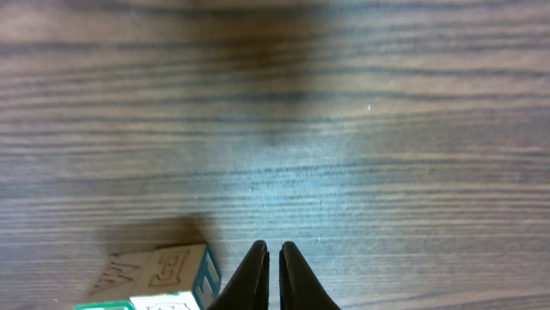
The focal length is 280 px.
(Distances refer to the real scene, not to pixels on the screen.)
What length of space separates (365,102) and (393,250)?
3.34 inches

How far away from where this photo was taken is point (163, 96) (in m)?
0.112

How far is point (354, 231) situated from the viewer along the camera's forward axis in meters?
0.142

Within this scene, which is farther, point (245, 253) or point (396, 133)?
point (245, 253)

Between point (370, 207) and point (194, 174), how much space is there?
0.086 meters

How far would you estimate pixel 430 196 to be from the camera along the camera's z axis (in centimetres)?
13.1

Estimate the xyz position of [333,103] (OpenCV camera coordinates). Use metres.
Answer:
(0.024, -0.020, 0.112)

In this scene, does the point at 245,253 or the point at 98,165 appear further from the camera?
the point at 245,253

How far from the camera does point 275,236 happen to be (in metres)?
0.145

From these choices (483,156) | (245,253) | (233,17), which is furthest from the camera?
(245,253)

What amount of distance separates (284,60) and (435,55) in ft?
0.183

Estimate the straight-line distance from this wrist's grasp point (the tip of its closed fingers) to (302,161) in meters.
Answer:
0.045

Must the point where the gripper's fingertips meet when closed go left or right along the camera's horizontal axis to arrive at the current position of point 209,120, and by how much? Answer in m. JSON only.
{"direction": "left", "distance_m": 0.026}

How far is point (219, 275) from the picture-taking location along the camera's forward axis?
15.7 cm

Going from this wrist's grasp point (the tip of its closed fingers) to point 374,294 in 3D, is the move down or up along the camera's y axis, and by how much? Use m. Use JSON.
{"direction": "down", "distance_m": 0.048}

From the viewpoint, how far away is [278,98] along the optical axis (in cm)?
11.1

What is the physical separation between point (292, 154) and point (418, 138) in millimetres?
54

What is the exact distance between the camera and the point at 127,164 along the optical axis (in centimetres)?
12.7

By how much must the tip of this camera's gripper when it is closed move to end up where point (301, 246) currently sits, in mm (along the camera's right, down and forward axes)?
(15, 15, 54)

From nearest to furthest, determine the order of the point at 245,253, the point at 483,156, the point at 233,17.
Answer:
the point at 233,17
the point at 483,156
the point at 245,253

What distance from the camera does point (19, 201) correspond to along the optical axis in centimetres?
14.0

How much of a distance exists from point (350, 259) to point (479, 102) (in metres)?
0.097

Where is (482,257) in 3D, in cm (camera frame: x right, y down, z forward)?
(11.3, 5.5, 14.8)

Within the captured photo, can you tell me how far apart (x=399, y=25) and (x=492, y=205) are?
9.9 centimetres

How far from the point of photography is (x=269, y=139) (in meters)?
0.120

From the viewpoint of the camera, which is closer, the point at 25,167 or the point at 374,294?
the point at 25,167

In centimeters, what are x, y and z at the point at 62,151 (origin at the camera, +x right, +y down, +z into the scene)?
(-9.5, -0.1, 12.5)
